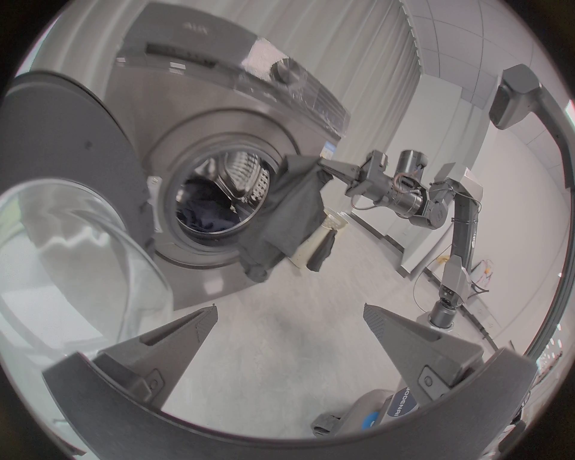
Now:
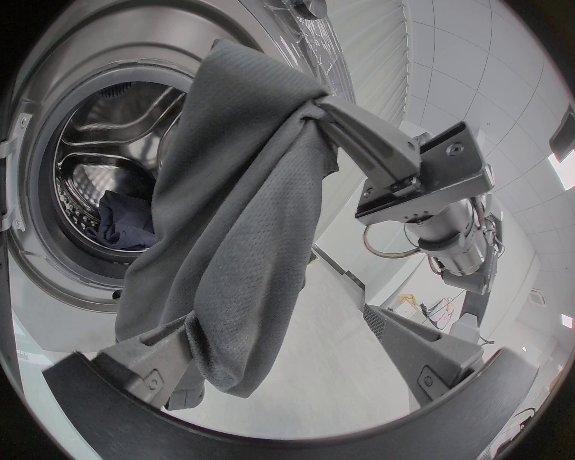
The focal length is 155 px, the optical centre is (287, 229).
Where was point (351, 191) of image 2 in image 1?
hidden
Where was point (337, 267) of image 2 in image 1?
[375, 232]
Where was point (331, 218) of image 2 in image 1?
hidden
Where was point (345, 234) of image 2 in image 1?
hidden
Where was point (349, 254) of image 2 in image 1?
[385, 218]
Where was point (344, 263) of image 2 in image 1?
[382, 229]
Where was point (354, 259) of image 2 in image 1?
[391, 223]
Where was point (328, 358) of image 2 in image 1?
[361, 308]
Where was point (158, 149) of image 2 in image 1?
[215, 166]
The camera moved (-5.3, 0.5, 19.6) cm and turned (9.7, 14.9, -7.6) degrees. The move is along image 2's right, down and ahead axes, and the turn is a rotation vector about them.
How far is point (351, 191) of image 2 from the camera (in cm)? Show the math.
In image 1: hidden, so can't triangulate
Estimated depth: about 225.9 cm
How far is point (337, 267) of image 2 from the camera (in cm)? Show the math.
In image 1: (375, 232)
Lens distortion: too large to triangulate
Estimated depth: about 242.7 cm
